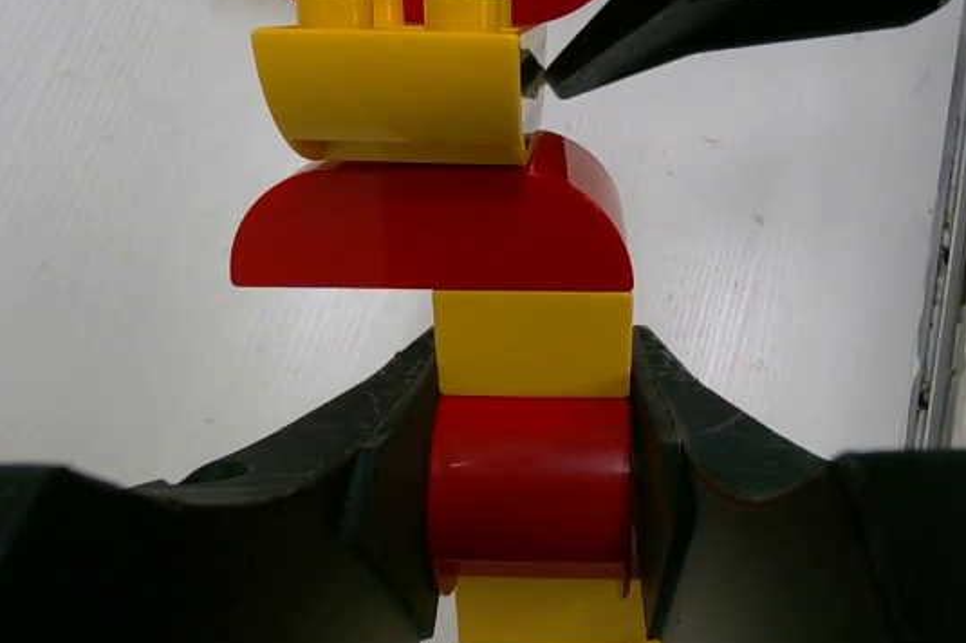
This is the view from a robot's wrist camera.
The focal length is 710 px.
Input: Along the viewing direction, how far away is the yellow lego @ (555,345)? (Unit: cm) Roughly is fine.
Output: Looks like 11cm.
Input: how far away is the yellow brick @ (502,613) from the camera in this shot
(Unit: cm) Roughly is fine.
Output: The depth is 12cm.
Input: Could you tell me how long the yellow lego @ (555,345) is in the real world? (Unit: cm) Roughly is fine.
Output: It's 3cm long.
